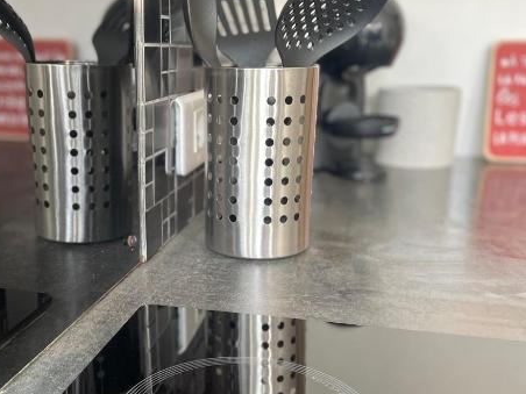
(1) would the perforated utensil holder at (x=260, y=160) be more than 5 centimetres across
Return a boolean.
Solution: True
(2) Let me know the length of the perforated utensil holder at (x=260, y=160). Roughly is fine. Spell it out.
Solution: Eighteen centimetres
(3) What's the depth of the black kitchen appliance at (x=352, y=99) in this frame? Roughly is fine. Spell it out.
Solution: One hundred forty-three centimetres
